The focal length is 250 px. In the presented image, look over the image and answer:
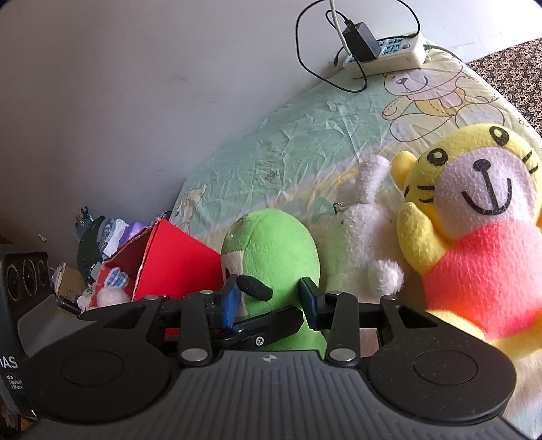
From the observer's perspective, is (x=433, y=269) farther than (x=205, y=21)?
No

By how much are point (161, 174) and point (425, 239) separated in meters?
0.80

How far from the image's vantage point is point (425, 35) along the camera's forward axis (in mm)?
360

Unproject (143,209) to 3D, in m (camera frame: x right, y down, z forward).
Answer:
(-0.521, -0.041, 0.927)

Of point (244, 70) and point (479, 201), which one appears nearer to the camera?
point (479, 201)

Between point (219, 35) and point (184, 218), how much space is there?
443 millimetres

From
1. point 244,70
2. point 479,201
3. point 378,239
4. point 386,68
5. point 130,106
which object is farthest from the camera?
point 130,106

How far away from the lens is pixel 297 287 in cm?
13.7

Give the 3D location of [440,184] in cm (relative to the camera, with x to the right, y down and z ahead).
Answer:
(10.5, -2.2, 13.1)

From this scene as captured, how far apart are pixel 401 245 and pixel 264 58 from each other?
50.5 cm

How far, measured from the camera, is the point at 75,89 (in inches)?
19.37

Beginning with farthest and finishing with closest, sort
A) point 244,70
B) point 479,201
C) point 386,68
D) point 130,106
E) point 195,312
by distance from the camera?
point 130,106 → point 244,70 → point 386,68 → point 479,201 → point 195,312

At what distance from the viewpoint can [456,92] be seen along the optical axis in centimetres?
23.5

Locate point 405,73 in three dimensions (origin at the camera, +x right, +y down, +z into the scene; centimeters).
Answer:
(22.0, -24.2, 32.2)

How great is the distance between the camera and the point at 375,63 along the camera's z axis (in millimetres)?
349

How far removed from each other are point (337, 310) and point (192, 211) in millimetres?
554

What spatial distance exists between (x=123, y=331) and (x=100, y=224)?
971mm

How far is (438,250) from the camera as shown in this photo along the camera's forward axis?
0.13 meters

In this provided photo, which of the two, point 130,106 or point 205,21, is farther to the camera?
point 130,106

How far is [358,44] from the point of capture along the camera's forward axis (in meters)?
0.33

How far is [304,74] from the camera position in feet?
1.63

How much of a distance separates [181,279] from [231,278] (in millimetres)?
193

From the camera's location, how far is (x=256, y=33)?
0.42 m
